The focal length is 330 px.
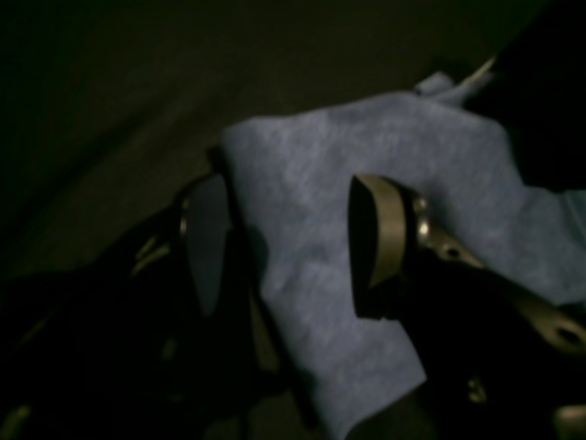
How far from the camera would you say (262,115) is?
0.723ft

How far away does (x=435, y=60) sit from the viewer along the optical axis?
0.895ft

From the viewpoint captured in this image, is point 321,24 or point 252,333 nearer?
point 252,333

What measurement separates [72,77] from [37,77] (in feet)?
0.060

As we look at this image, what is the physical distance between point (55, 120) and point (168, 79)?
0.227 ft

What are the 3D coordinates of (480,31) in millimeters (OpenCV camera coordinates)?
(170, -170, 298)

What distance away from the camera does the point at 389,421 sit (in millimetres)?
179

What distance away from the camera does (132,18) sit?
0.726ft

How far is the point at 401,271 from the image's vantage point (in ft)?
0.272

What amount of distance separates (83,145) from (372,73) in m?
0.203

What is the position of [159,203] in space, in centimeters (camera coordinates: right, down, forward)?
(-7.5, -0.9, 18.9)

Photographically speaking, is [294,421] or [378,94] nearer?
[294,421]

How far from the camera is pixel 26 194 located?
0.575ft

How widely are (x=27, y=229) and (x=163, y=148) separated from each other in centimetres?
8.1

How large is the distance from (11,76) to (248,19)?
15.3 centimetres

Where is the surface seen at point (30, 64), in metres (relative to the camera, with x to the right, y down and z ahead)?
(-0.156, -0.092, 0.197)

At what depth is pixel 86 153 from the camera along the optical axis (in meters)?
0.188

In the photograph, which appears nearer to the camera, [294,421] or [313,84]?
[294,421]

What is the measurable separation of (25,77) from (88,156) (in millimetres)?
63

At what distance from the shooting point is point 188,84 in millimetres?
216

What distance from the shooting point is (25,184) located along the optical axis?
0.580 ft
